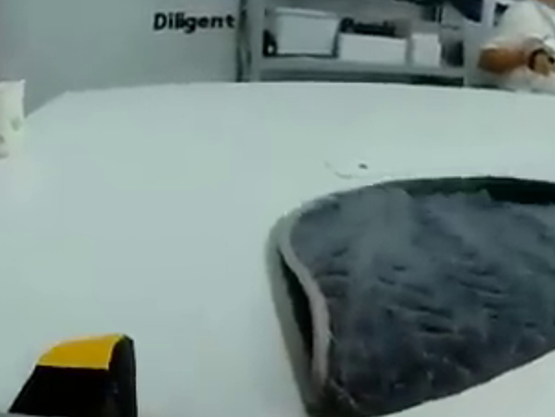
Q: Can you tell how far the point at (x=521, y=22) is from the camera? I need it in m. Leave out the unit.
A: 1.196
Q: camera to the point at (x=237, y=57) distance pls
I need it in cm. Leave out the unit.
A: 244.7
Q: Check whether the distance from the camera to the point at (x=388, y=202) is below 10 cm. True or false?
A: False
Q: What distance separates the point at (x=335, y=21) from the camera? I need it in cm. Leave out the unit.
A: 212.9
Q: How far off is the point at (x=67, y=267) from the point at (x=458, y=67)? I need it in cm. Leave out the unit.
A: 275.8
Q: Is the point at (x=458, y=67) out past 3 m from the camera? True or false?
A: False
